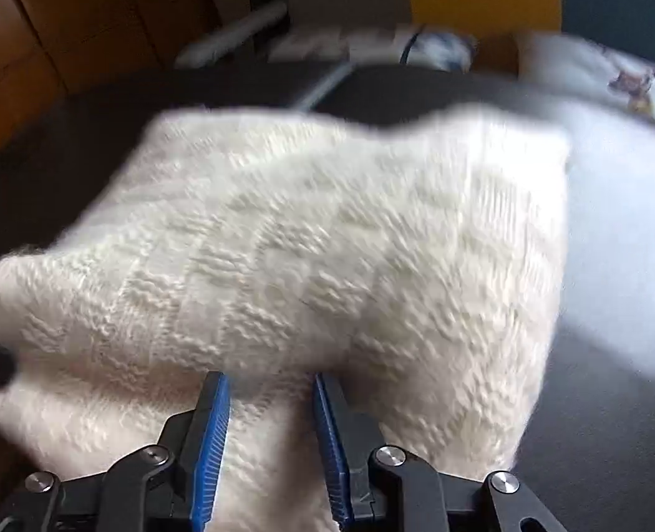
[INFO] viewer distance to the spot at pixel x=277, y=35 (mm): 976
[INFO] shallower of the spot at pixel x=491, y=7 and the spot at pixel x=456, y=453: spot at pixel x=456, y=453
[INFO] dist the spot at pixel x=456, y=453 to the spot at pixel x=186, y=64 (mm): 896
[INFO] nearer item, the spot at pixel x=471, y=406 vs the spot at pixel x=186, y=64: spot at pixel x=471, y=406
